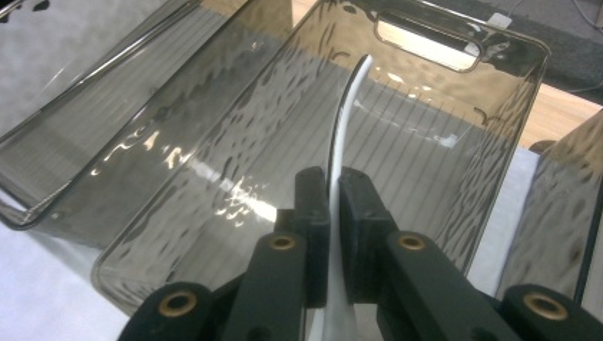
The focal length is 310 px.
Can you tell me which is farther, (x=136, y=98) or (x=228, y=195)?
(x=136, y=98)

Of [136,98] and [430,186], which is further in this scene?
[136,98]

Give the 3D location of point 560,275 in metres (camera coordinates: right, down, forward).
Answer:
(0.131, 0.053, 0.156)

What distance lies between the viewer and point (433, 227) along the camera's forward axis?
0.228 metres

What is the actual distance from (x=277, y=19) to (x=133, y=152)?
16.1 centimetres

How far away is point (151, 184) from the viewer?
0.745ft

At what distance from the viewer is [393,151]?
0.255m

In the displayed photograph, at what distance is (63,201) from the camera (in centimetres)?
16.8

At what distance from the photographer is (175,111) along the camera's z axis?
21.1 centimetres

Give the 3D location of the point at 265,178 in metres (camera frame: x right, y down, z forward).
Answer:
(-0.028, 0.006, 0.247)

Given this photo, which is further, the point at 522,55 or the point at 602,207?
the point at 522,55

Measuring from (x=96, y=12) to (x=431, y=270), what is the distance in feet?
1.145

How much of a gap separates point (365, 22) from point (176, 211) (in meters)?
0.210

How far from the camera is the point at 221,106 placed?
0.844ft

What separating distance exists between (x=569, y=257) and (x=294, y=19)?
0.274 m

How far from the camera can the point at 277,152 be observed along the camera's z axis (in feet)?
0.842

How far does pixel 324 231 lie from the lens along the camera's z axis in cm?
7.7
